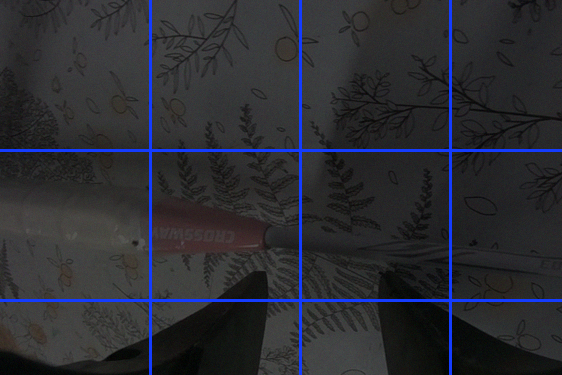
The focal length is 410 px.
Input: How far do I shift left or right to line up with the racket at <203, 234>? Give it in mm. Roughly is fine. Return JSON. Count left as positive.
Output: {"left_mm": 41}
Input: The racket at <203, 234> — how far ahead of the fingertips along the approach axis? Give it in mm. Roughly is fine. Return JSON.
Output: {"value_mm": 6}
